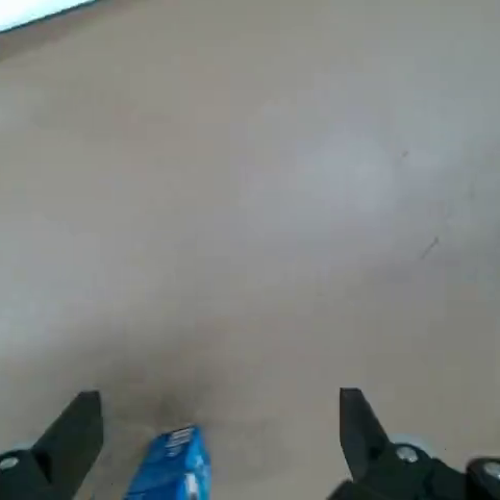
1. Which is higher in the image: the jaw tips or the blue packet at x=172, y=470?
The jaw tips.
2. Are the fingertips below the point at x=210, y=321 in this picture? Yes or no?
Yes.
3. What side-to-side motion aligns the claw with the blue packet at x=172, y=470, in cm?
left: 6.2
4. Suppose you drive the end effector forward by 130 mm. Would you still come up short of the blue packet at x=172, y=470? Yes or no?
Yes.
